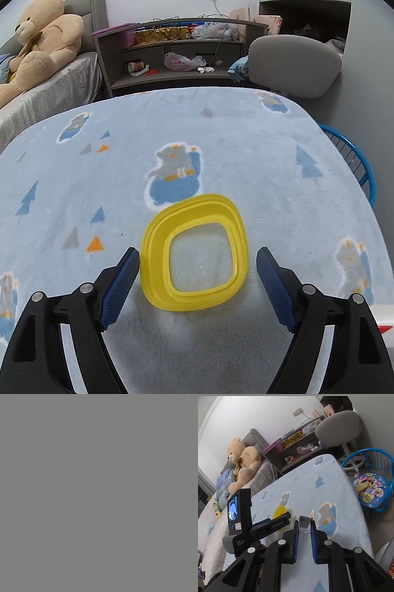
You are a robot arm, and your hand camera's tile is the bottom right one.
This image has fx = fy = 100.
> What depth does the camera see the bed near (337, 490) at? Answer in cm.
23.5 cm
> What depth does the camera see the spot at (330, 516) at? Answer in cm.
20.0 cm
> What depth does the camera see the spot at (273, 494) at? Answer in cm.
47.5 cm
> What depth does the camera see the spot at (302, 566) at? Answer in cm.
15.5 cm
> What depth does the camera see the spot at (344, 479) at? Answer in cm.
24.4 cm
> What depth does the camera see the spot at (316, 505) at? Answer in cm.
24.7 cm
